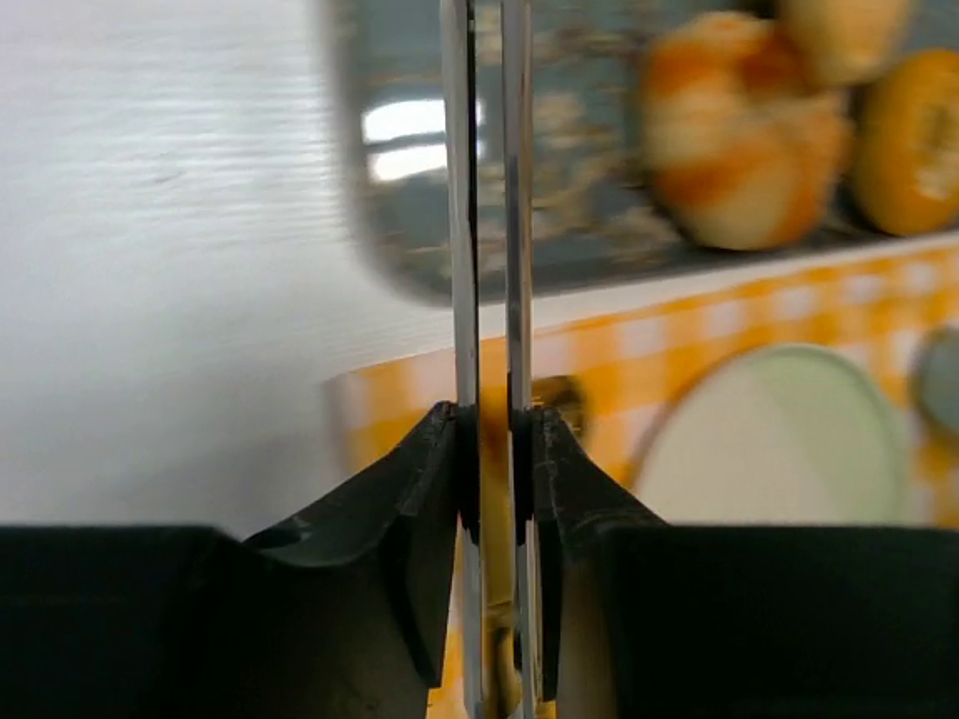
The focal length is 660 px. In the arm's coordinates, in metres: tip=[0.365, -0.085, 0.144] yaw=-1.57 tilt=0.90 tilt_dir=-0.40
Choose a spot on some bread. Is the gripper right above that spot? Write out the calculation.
Bread: pixel (921, 139)
Spot straight below the gripper: (369, 365)
Error right in the image: about 0.285 m
Error up in the image: about 0.113 m
Image right, in the arm's axes = (cos(yaw), sin(yaw)) = (cos(-1.57), sin(-1.57)) = (0.001, -1.000)
Image up, in the arm's axes = (-sin(yaw), cos(yaw)) = (1.000, 0.001)
Move = error right * image right + error up * image up = 0.285 * (0.001, -1.000) + 0.113 * (1.000, 0.001) = (0.113, -0.285) m
Target = tip + move = (0.365, -0.085) + (0.113, -0.285) = (0.478, -0.370) m
Length of the move = sqrt(0.113^2 + (-0.285)^2) = 0.307 m
Lined up (within 0.02 m)? 0.307 >= 0.02, so no
